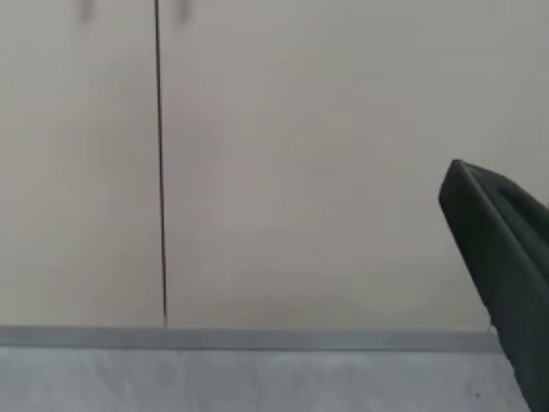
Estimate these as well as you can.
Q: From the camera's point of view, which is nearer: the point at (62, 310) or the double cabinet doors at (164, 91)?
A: double cabinet doors at (164, 91)
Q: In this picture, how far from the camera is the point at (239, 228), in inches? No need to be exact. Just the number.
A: 27
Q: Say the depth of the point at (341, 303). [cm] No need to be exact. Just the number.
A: 78
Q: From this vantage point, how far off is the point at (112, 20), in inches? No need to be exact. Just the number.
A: 20
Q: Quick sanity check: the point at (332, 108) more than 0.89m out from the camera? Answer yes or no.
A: No
